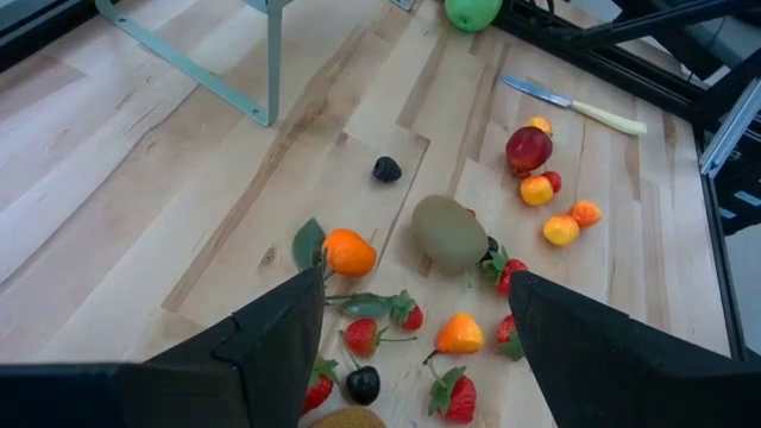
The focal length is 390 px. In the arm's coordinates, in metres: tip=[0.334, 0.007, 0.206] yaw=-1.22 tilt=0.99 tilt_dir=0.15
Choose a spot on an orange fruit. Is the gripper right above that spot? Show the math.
Orange fruit: at (350, 250)
Where the gripper would land: (321, 398)
Offset right in the image ≈ 0.008 m
Offset up in the image ≈ 0.098 m
Image right, in the arm's axes = (cos(yaw), sin(yaw)) = (cos(-1.22), sin(-1.22)) = (0.344, -0.939)
Image up, in the arm's axes = (-sin(yaw), cos(yaw)) = (0.939, 0.344)
Move = offset right * image right + offset up * image up = 0.008 * (0.344, -0.939) + 0.098 * (0.939, 0.344) = (0.095, 0.026) m
New position = tip + move = (0.334, 0.007) + (0.095, 0.026) = (0.429, 0.033) m
Distance to move = sqrt(0.095^2 + 0.026^2) = 0.098 m
Lined up (within 0.02 m)? 0.098 >= 0.02, so no
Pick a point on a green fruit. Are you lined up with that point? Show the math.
Green fruit: at (447, 231)
Where the gripper would land: (321, 398)
Offset right in the image ≈ 0.088 m
Offset up in the image ≈ 0.127 m
Image right, in the arm's axes = (cos(yaw), sin(yaw)) = (cos(-1.22), sin(-1.22)) = (0.344, -0.939)
Image up, in the arm's axes = (-sin(yaw), cos(yaw)) = (0.939, 0.344)
Move = offset right * image right + offset up * image up = 0.088 * (0.344, -0.939) + 0.127 * (0.939, 0.344) = (0.150, -0.039) m
New position = tip + move = (0.334, 0.007) + (0.150, -0.039) = (0.484, -0.032) m
Distance to move = sqrt(0.150^2 + (-0.039)^2) = 0.155 m
Lined up (within 0.02 m)? 0.155 >= 0.02, so no
